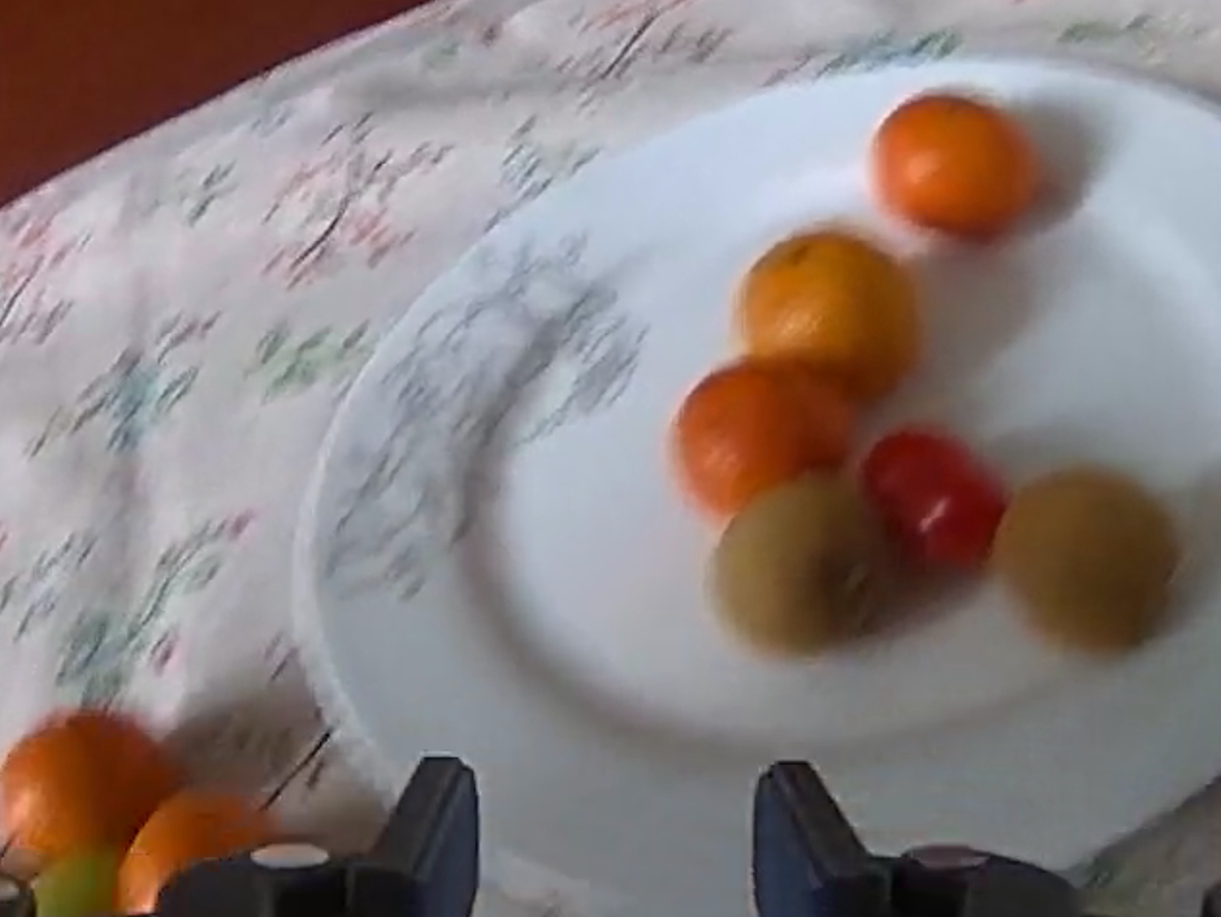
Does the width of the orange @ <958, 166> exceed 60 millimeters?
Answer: nope
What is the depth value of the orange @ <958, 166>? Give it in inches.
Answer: 10.5 inches
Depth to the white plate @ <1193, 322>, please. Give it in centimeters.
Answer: 24.5 centimeters
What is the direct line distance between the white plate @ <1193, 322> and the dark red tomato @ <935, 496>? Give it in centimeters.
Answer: 6.9 centimeters
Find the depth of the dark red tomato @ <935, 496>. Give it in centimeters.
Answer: 21.9 centimeters
